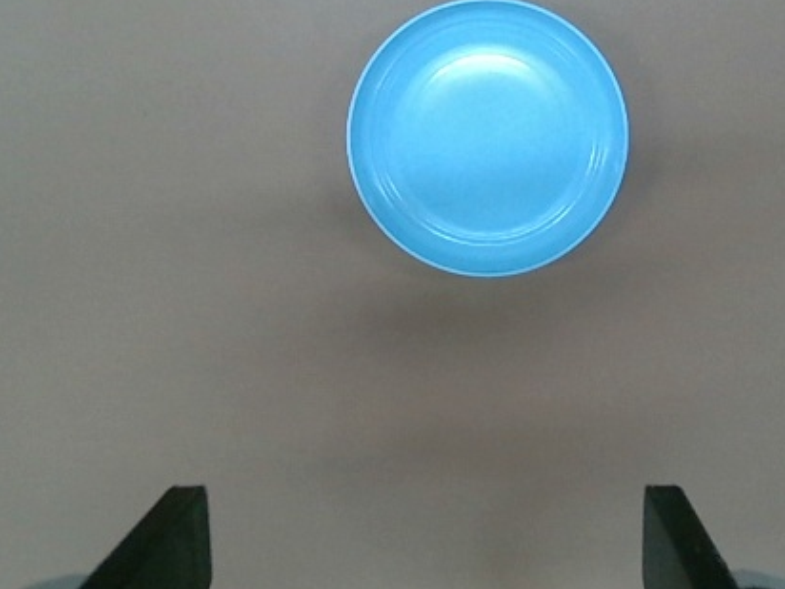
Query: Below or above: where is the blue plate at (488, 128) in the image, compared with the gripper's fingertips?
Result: Above.
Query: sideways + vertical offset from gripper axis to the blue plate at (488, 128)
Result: 2.0 cm to the right and 9.7 cm up.
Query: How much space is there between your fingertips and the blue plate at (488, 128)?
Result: 39.3 cm.
